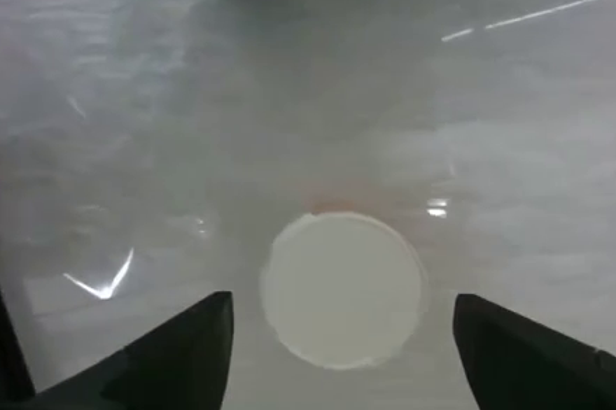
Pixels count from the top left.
Planning a pinch grasp on the item at (342, 287): how wide is it in inches? A rough figure will do. Answer in a sentence. Answer: The estimated width of the item at (342, 287) is 2 inches.
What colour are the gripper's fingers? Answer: The gripper's fingers are black.
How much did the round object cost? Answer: I can't tell from the photo what the round object cost.
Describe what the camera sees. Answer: A flat, pale round object lies between two dark gripper fingers at the bottom of the view. Around it is a greyish, shiny surface that looks like clear plastic, with several bright reflections on it.
